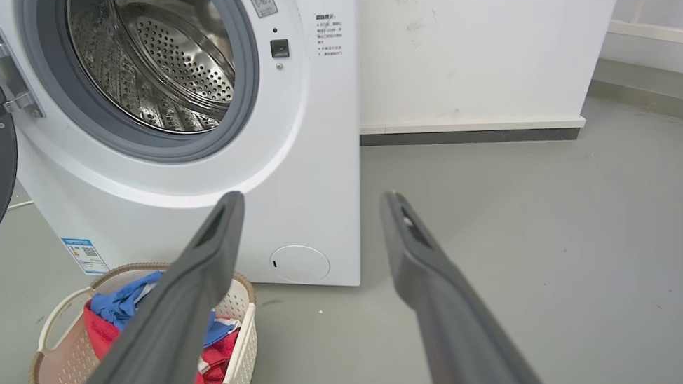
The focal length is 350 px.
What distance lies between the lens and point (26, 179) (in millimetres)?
551

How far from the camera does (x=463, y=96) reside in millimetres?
1055

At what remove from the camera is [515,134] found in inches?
44.20

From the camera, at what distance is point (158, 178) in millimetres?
557

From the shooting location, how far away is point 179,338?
0.07 metres

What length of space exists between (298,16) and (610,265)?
2.547 ft

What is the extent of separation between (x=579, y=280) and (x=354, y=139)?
56.4 centimetres

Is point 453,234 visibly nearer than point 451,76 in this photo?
Yes

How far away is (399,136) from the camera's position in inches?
44.91

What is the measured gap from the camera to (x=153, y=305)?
0.07m

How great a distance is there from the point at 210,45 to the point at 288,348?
68.4 centimetres

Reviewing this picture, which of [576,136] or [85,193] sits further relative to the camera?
[576,136]

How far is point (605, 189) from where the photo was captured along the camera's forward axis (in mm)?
938

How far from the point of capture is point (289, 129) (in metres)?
0.49

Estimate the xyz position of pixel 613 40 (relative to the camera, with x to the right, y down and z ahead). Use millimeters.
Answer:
(1058, -592, 1404)

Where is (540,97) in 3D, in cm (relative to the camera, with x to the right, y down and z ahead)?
(57.8, -27.9, 105.9)

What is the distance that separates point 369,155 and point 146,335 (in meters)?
1.08

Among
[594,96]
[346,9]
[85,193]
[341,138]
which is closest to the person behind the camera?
[346,9]

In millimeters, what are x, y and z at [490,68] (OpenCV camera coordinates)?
(416, -350, 1006)

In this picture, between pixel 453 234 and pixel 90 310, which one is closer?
pixel 90 310

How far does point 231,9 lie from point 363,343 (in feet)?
1.85

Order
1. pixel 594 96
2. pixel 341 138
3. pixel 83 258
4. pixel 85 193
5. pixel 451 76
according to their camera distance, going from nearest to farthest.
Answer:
pixel 341 138 → pixel 85 193 → pixel 83 258 → pixel 451 76 → pixel 594 96

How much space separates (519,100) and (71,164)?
1.14 meters
